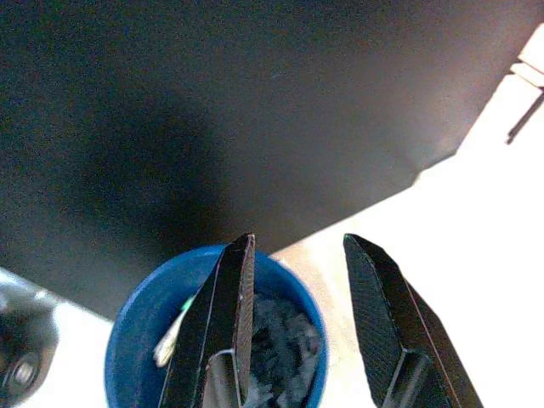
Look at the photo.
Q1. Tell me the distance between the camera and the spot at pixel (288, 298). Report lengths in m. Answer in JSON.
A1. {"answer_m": 0.528}

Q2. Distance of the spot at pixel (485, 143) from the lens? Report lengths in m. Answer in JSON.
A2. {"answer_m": 0.975}

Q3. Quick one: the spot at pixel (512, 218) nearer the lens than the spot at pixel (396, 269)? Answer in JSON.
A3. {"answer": false}

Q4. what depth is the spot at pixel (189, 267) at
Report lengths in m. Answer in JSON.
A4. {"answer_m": 0.538}

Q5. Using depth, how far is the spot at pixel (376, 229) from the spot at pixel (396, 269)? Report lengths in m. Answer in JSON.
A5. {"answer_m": 0.790}

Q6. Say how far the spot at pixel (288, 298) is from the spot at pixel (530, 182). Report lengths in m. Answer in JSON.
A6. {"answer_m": 0.787}

